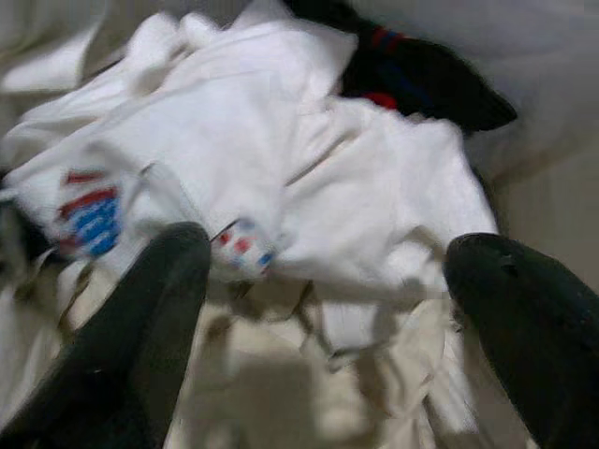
Between the black sock at (421, 80) and the white garment at (281, 160), what's closest to the camera?
Answer:
white garment
Give the depth of pixel (390, 81) relative to the camera. Answer in centimeters. Digits only.
Answer:
19.9
How far back from the lens is pixel (164, 289) (centimeters)? Digits only.
Answer:
7.1
Of pixel (166, 230) and pixel (332, 364), is the latter farther from the camera?
Answer:
yes
Guess how far pixel (255, 94) is from the lens. Answer in centimeters. Digits only.
Answer:
16.0
i need the depth for pixel (428, 144)
Answer in centimeters. Digits only.
Answer:
17.6
Let me know whether pixel (457, 54) is farther from the camera than 8 cm.
Answer:
yes
